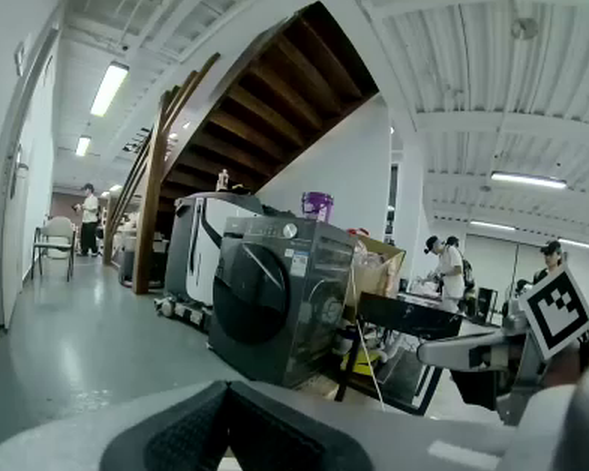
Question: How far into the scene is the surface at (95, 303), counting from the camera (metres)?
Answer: Estimated at 1.419 metres.

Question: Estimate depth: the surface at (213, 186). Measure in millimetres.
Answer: 2705 millimetres or so.

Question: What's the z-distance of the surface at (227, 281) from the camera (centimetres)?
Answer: Close to 115.3 centimetres.

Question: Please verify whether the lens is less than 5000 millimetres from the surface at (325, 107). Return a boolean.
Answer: true

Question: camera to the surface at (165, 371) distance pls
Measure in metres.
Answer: 0.880 metres, roughly.

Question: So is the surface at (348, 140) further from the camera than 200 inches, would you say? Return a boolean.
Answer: false

